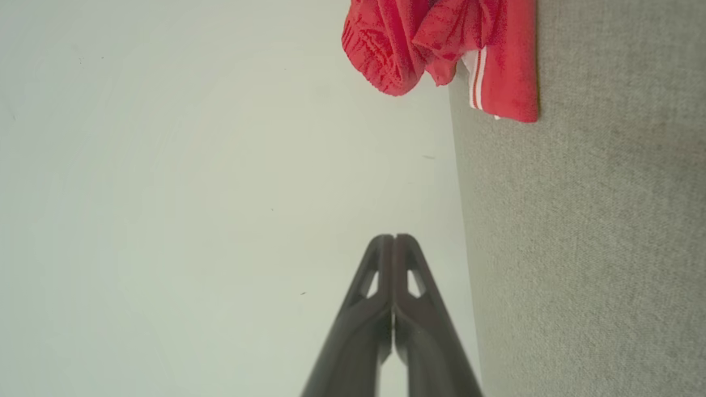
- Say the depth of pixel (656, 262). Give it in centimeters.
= 12.6
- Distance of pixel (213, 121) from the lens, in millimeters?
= 518
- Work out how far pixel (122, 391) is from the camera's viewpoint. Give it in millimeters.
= 760
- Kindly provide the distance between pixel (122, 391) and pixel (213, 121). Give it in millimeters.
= 561
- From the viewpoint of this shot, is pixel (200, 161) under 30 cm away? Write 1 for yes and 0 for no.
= 0
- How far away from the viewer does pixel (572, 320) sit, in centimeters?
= 19.5
